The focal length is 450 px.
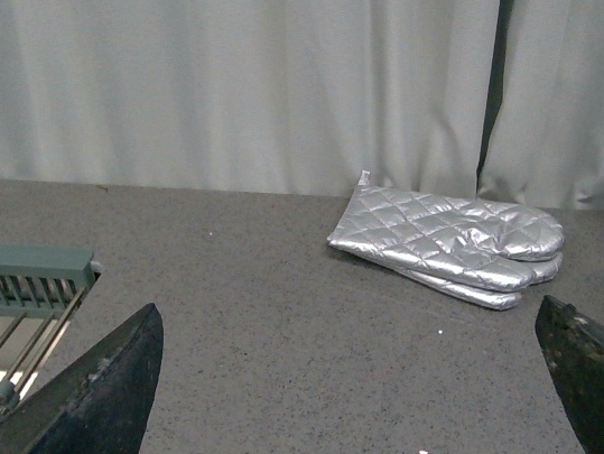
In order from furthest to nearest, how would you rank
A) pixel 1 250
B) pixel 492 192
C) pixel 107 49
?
pixel 492 192 > pixel 107 49 > pixel 1 250

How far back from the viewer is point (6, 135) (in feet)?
2.066

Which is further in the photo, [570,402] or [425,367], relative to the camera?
[425,367]

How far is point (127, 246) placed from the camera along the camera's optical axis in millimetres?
547

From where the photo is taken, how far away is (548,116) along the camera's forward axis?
581 mm

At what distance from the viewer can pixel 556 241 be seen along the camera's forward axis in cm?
50.8

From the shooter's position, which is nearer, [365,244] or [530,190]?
[365,244]

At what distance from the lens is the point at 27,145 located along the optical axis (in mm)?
637

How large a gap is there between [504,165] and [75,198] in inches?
23.62

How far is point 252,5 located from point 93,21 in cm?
19.6

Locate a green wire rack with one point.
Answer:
(6, 303)

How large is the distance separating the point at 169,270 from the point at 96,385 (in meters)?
0.455

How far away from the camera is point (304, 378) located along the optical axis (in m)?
0.393

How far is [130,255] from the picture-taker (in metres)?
0.533

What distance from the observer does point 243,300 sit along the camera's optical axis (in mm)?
472

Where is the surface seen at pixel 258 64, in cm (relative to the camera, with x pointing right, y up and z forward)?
(-5.5, 20.3, 56.2)

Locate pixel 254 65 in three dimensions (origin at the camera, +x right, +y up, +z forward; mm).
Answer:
(-59, 202, 563)

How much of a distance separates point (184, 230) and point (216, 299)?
0.141m
